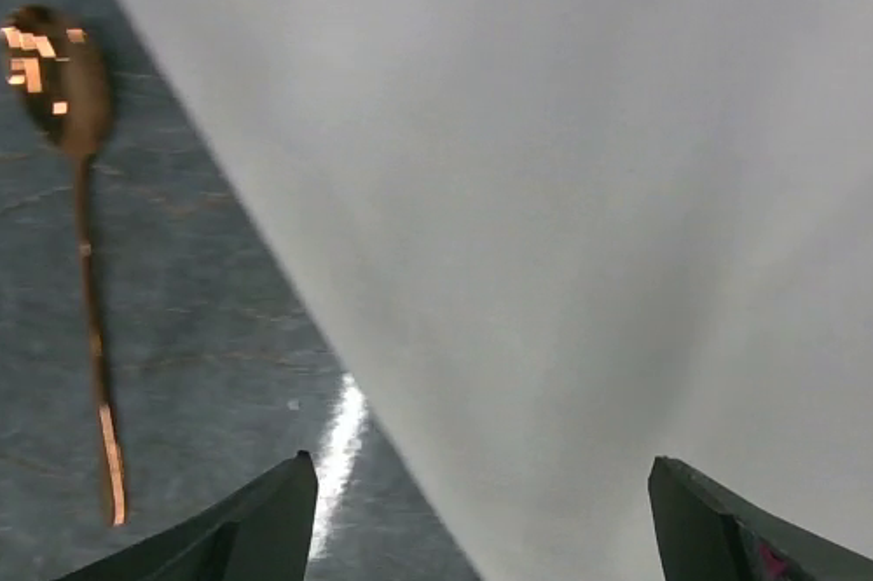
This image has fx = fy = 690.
For the spoon at (53, 63), what's the left/right correction for the gripper, in cm?
Answer: left: 16.3
How much reach is still needed along the approach axis to get level with the spoon at (53, 63), in cm? Leave out the unit.
Answer: 17.7
